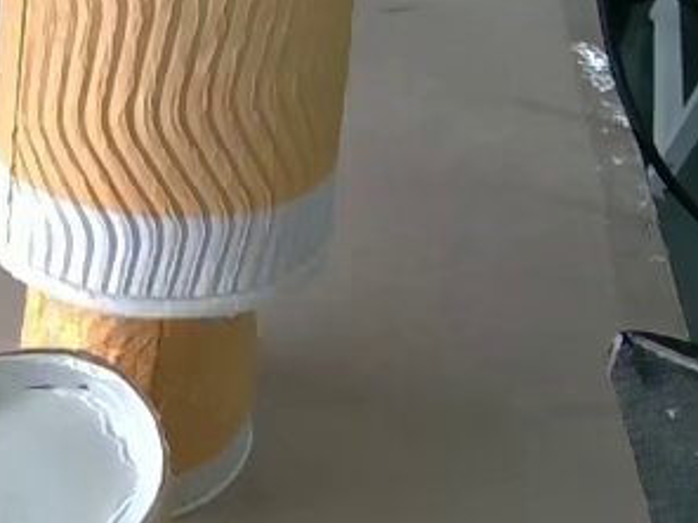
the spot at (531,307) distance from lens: 348 millimeters.
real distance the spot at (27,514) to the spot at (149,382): 60 millimeters.
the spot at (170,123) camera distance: 154 millimeters.
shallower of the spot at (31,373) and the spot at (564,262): The spot at (31,373).
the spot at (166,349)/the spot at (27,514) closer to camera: The spot at (27,514).
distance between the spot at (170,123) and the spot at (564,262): 243 millimeters.
